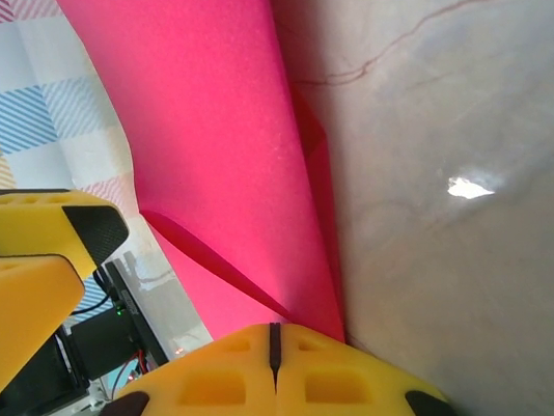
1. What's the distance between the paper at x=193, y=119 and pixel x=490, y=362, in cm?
About 7.3 cm
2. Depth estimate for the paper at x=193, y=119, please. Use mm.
About 92 mm
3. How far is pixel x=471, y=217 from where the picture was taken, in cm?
About 4.8 cm
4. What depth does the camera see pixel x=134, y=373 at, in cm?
About 44.6 cm
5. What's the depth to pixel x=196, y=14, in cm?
About 7.3 cm
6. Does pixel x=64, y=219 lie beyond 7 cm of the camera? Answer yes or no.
Yes
